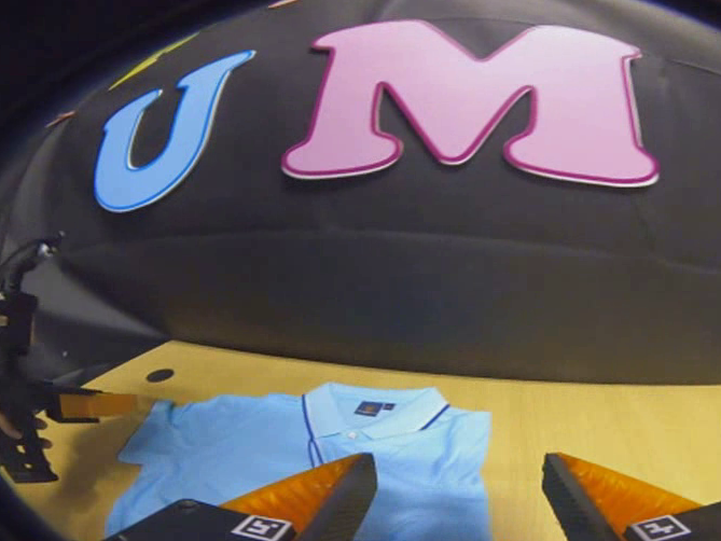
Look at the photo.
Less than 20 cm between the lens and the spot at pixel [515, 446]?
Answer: Nope.
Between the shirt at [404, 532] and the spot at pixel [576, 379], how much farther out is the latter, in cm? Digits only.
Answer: 18.6
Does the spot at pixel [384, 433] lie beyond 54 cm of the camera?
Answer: Nope.
